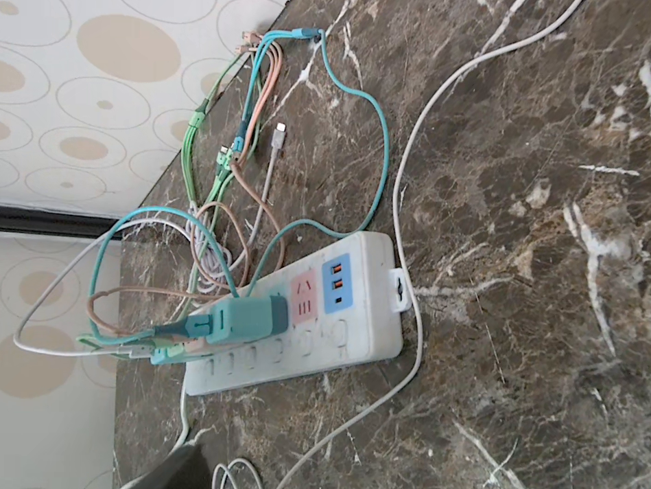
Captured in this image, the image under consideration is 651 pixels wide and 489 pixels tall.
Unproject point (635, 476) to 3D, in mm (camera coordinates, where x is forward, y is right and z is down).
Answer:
(181, 133, 94)

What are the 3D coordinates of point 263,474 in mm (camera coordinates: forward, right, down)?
(446, -47, 186)

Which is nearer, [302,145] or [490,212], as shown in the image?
[490,212]

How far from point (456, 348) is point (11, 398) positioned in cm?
80.6

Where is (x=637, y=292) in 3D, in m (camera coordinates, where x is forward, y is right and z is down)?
(0.182, 0.139, 0.021)

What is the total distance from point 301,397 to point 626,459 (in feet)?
0.88

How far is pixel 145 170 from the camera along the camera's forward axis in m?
0.85

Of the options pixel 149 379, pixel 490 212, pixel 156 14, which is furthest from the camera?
pixel 149 379

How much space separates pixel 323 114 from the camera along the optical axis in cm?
41.8

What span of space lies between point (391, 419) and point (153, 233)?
576 millimetres

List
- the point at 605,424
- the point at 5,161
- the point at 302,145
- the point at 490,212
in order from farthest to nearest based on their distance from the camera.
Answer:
the point at 5,161 > the point at 302,145 > the point at 490,212 > the point at 605,424

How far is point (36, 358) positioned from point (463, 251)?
82.5 centimetres

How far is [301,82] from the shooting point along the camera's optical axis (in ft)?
1.50

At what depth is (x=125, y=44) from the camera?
23.90 inches

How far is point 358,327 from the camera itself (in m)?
0.30

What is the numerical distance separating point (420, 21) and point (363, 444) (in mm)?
284

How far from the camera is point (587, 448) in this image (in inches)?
7.85

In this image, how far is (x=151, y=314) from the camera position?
75.3 cm

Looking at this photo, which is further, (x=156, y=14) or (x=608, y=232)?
(x=156, y=14)

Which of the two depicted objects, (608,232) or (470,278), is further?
(470,278)

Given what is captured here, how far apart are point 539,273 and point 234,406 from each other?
36.7 cm

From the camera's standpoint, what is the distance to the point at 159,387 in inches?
27.15

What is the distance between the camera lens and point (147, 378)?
733mm
